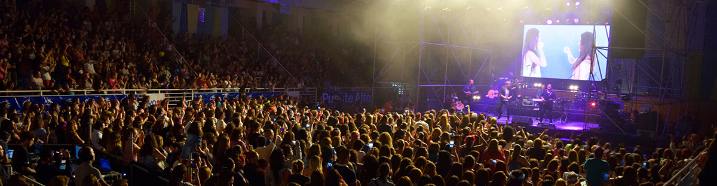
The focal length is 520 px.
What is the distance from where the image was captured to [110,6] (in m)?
18.6

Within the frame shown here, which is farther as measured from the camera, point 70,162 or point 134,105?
point 134,105

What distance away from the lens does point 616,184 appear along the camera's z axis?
5625 millimetres

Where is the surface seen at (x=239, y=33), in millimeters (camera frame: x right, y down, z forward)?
(-5037, -2512, 22156)

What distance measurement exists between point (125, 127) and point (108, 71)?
7.65 meters

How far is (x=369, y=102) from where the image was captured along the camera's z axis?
20.8 m

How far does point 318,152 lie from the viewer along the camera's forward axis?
5.95 m

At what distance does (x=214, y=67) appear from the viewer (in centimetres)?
1745

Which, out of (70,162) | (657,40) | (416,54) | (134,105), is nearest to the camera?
(70,162)

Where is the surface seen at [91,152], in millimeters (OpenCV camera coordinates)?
(-2620, 590, 5148)

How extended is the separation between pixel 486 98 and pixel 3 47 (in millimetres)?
17320

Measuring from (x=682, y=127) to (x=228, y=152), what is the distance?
45.6 ft

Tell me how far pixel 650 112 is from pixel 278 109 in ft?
34.2

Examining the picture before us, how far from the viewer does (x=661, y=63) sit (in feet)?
62.8

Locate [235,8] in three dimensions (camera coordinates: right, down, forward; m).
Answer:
(-5.38, -3.73, 22.95)

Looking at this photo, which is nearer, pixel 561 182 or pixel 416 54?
pixel 561 182

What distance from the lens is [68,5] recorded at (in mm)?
15992

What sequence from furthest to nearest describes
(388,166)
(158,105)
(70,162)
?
(158,105) > (70,162) > (388,166)

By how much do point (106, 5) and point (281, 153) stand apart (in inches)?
618

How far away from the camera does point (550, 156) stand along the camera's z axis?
22.4ft

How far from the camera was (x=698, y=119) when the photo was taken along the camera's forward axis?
1521cm

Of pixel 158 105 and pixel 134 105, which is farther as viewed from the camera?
pixel 134 105

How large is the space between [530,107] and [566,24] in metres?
5.63
